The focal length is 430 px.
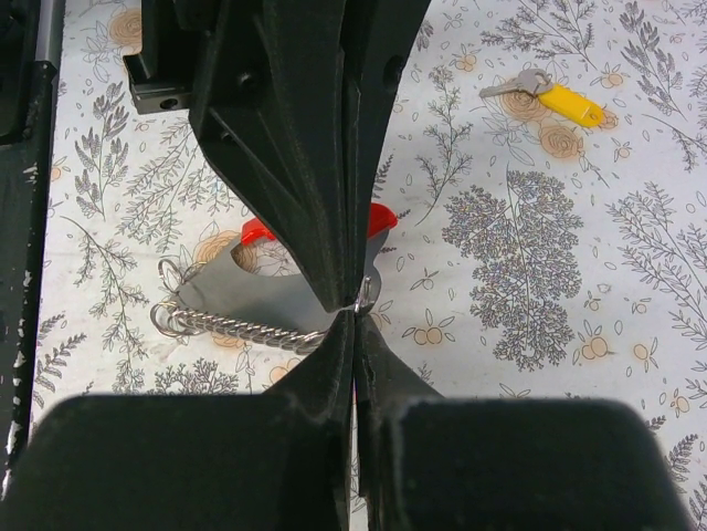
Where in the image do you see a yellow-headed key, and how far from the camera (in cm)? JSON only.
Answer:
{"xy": [558, 101], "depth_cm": 30.2}

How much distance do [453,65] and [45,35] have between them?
310mm

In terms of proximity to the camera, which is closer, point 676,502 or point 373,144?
point 676,502

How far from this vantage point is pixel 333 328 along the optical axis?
0.417 ft

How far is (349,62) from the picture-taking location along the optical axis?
116 mm

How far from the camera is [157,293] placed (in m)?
0.259

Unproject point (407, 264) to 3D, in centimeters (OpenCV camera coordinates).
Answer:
(3.0, -0.3, 26.5)

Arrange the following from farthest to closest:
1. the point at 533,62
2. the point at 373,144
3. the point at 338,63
the point at 533,62 > the point at 373,144 > the point at 338,63

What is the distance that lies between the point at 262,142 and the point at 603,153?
0.827 ft

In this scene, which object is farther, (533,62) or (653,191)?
(533,62)

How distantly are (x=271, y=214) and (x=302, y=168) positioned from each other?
0.136ft

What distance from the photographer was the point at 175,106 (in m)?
0.148

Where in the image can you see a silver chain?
(238, 328)

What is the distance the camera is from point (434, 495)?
30mm

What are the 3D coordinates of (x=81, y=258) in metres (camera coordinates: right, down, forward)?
(-0.172, -0.008, 0.267)

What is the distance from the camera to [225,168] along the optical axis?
0.157 m

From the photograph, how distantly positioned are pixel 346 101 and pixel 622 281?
0.222 metres

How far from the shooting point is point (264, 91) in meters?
0.134

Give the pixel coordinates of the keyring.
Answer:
(366,294)

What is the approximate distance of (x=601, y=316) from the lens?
25.4 centimetres
